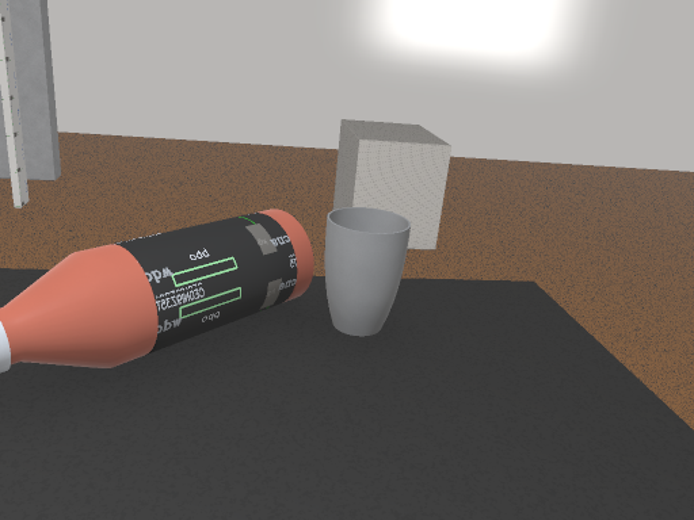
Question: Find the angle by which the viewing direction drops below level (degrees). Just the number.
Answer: 22

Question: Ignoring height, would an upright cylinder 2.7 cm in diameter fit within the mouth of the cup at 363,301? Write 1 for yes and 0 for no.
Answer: 1

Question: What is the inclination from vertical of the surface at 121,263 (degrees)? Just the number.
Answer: 66

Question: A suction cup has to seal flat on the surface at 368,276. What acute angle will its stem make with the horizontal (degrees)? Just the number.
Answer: 4

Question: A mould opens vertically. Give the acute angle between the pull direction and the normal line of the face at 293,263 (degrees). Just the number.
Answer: 75

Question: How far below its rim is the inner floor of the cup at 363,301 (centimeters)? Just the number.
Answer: 6.7

